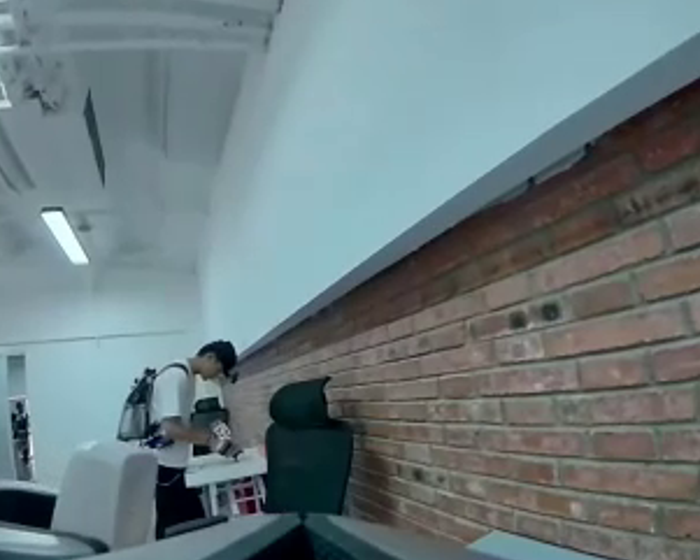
Input: From the point at (70,110), how far is the point at (584,84) in mm? Format: JSON
Output: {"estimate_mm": 2348}
Input: Range to the point at (368,498) in mm? Format: JSON
Output: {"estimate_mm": 1081}
Input: In the actual world, the point at (470,235) is how far from the point at (5,510) in mm? Format: JSON
Output: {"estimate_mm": 833}
Input: The point at (245,238) is further than the point at (584,84) by how much in mm? Format: JSON
Output: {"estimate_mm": 1659}
Input: Estimate the distance that separates the point at (368,498) and the point at (303,73). I need it in mm. Format: JSON
Output: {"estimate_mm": 1561}
